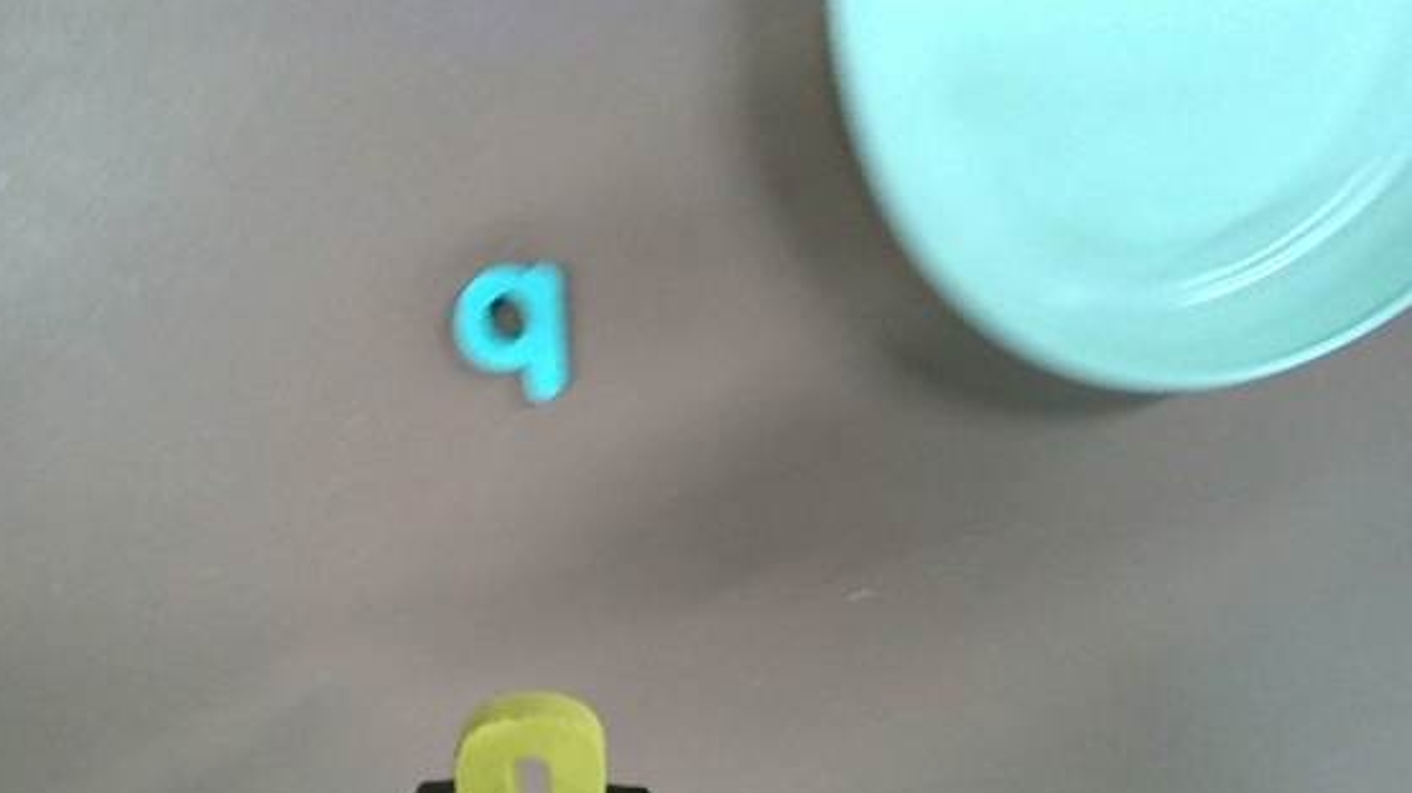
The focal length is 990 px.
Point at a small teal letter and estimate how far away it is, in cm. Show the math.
Location: (536, 353)
Endpoints: (454, 332), (567, 332)
Size in pixels = 567 - 454 = 113 px
Physical size ~ 2.7 cm
Depth = focal length * physical size / size in pixels = 990 * 2.7 / 113 = 23.7 cm
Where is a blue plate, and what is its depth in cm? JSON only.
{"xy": [1125, 85], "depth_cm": 24.1}
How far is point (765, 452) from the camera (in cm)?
26.2
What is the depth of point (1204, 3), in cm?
23.8
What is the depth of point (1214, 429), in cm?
27.9
